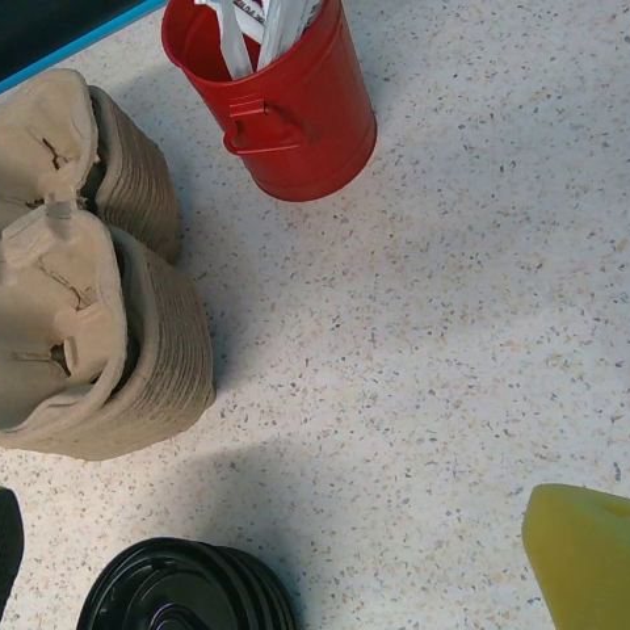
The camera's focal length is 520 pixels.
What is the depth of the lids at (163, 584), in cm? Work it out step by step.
Physical size ~ 9.1 cm
Opposite edges: (95, 584), (282, 584)
Apparent size = 282 - 95 = 187 px
Depth = focal length * physical size / apparent size = 520 * 9.1 / 187 = 25.3 cm
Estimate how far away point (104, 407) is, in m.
0.22
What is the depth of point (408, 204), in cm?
31.1
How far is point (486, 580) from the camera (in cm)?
23.6
